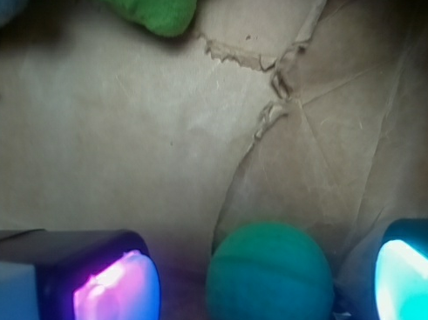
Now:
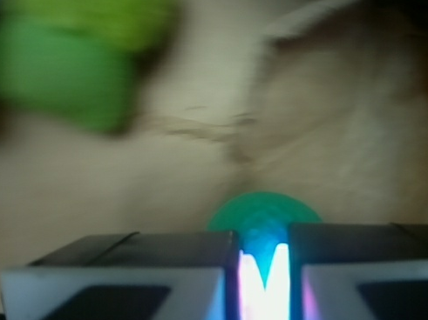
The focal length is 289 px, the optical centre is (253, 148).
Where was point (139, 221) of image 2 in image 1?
[183, 135]
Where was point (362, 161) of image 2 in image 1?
[397, 109]
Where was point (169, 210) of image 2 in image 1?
[212, 130]
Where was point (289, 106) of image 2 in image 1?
[336, 46]
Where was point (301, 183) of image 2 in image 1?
[337, 121]
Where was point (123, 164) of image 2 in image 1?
[174, 80]
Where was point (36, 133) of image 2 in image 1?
[96, 40]
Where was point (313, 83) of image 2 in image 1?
[361, 27]
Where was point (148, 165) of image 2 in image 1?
[197, 84]
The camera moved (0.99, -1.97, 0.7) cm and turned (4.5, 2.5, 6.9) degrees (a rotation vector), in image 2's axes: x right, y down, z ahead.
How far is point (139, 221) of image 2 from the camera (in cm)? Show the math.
Same point in image 1: (183, 135)
Lens distortion: small
With the camera's turn undone = (183, 135) rotated by (-4.5, -2.5, -6.9) degrees = (170, 167)
Shift in y = 167 − 221 = -54 px
Pixels from centre = 167 − 148 = 19 px
Depth = (focal length × move down − pixels from centre × move ahead) ÷ shift = (289 × (-1.97) − 19 × 0.7) ÷ (-54) = (-569.33 − 13.3) ÷ (-54) = -582.63 ÷ (-54) = 10.8 cm
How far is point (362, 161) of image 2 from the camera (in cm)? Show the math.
Same point in image 1: (397, 109)
Lens distortion: small
With the camera's turn undone = (397, 109) rotated by (-4.5, -2.5, -6.9) degrees = (376, 117)
Shift in y = 117 − 161 = -44 px
Pixels from centre = 117 − 148 = -31 px
Depth = (focal length × move down − pixels from centre × move ahead) ÷ shift = (289 × (-1.97) − (-31) × 0.7) ÷ (-44) = (-569.33 − (-21.7)) ÷ (-44) = -547.63 ÷ (-44) = 12.4 cm
